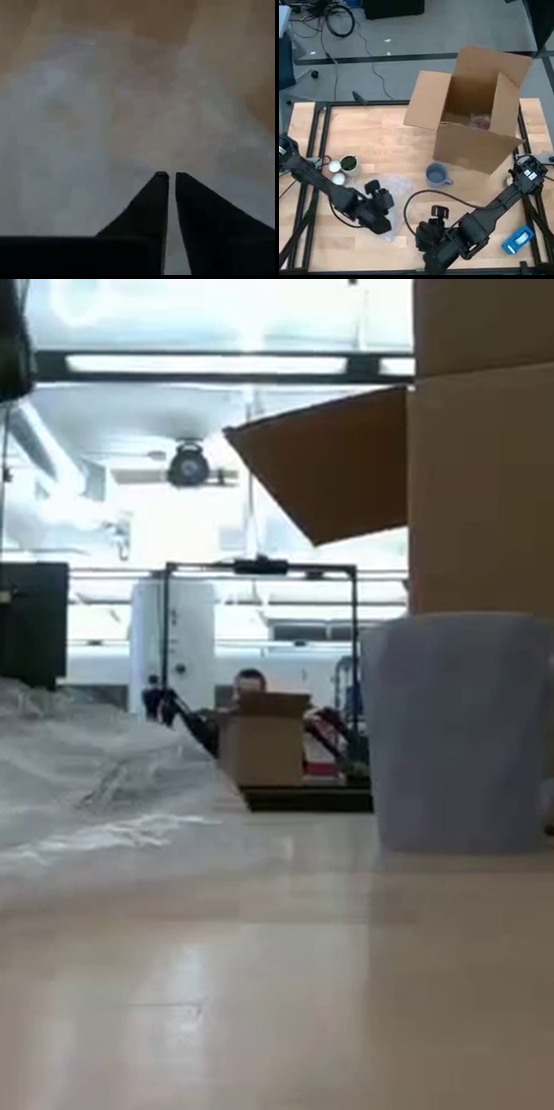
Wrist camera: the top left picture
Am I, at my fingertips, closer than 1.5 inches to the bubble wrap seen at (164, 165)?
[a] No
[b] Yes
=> a
